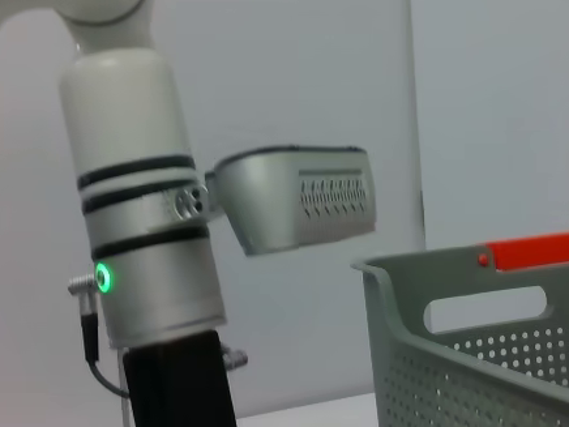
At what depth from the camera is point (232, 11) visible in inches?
33.57

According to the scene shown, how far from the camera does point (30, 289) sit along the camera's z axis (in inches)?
31.49

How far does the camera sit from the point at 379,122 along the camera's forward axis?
0.916m

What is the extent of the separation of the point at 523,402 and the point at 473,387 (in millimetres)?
43

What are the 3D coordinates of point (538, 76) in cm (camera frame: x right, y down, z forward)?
(23.7, -12.8, 72.9)

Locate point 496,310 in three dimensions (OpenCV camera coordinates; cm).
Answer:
(22.4, 10.2, 83.4)

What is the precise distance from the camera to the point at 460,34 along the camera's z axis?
2.727 ft

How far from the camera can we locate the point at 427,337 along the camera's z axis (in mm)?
591

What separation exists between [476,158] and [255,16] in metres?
0.286

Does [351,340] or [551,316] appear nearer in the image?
[551,316]

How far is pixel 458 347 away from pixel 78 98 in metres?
0.334

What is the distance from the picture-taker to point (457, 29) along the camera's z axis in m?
0.835

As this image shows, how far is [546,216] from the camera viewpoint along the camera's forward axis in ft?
2.425

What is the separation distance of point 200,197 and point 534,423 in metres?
0.215

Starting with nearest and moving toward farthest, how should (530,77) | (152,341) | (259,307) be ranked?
(152,341), (530,77), (259,307)

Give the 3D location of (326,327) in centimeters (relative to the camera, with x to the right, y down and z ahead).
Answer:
(4.8, 12.9, 90.5)

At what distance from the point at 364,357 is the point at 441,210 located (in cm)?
19.1

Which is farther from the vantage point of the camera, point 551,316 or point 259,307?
point 259,307

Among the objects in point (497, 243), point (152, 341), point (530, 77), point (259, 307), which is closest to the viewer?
point (152, 341)

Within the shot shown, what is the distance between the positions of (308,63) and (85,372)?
1.335 ft

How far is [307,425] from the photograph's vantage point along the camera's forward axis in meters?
0.818

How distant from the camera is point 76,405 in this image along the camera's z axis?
81.8 centimetres
